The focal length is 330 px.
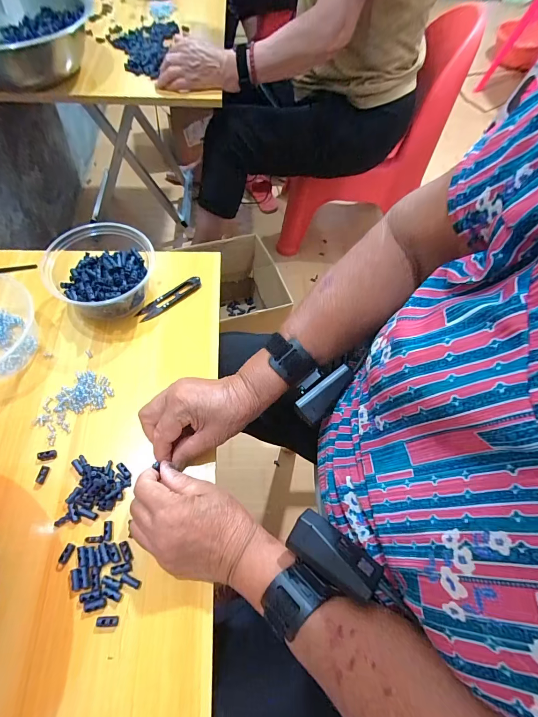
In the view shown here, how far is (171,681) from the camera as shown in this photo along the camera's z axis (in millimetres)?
243

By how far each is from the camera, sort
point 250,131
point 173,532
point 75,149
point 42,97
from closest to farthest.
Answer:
1. point 173,532
2. point 42,97
3. point 250,131
4. point 75,149

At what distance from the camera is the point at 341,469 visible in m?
0.313

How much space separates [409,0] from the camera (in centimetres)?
75.5

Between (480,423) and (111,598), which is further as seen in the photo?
(111,598)

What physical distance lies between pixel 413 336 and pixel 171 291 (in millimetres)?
329

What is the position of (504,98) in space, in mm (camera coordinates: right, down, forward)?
(1078, -1191, 1902)

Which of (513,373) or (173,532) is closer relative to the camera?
(513,373)

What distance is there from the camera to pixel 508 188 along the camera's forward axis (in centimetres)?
23.1

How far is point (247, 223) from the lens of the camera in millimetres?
1324

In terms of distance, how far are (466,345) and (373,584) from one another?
17.3 cm

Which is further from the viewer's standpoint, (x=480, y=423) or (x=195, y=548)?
(x=195, y=548)

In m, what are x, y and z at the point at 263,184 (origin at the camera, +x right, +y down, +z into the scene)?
(-0.046, -0.658, 1.411)

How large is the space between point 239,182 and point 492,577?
99.8 cm

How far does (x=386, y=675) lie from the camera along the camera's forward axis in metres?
0.194

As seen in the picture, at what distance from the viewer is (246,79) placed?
774 mm

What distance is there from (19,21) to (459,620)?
3.897ft

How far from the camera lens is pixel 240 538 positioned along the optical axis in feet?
0.892

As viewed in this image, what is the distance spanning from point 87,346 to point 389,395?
0.360m

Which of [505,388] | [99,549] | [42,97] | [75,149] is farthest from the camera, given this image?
[75,149]

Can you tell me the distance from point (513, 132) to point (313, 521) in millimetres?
285

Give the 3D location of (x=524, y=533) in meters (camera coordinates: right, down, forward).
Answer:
(0.120, 0.087, 0.165)

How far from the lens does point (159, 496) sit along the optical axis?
271 mm
